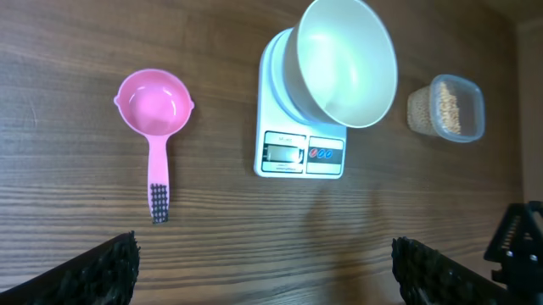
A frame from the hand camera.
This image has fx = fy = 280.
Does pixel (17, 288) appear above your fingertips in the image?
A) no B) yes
A)
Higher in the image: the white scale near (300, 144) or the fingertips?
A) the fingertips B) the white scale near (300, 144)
B)
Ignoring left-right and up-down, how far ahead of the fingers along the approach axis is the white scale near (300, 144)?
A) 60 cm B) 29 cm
B)
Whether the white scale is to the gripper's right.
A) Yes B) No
A)
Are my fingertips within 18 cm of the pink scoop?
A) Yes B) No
B)
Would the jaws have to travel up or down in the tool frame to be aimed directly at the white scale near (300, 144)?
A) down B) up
A)
